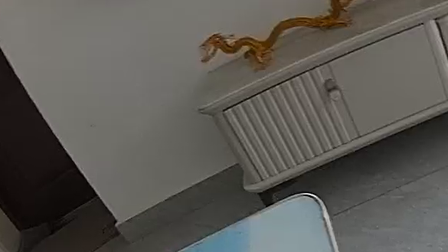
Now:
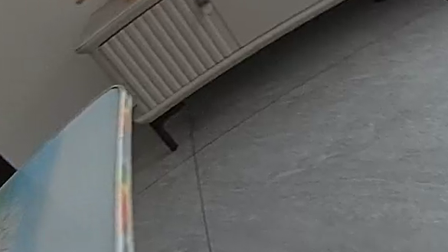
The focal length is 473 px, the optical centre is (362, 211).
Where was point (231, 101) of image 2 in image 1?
[339, 184]
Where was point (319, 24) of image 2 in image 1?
[429, 120]
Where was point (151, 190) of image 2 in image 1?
out of view
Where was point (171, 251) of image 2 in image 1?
out of view
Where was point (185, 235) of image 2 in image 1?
out of view
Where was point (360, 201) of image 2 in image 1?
out of view
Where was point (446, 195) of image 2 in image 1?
out of view
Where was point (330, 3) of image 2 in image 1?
out of view
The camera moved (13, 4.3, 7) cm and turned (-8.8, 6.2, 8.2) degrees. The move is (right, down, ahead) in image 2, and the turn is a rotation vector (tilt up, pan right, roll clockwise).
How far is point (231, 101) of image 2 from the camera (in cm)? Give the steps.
Match in image 1: (339, 184)
Lens distortion: too large to triangulate
Estimated depth ≈ 127.2 cm
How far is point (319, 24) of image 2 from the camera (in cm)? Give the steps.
Match in image 1: (429, 120)
Lens distortion: too large to triangulate
Estimated depth ≈ 136.0 cm
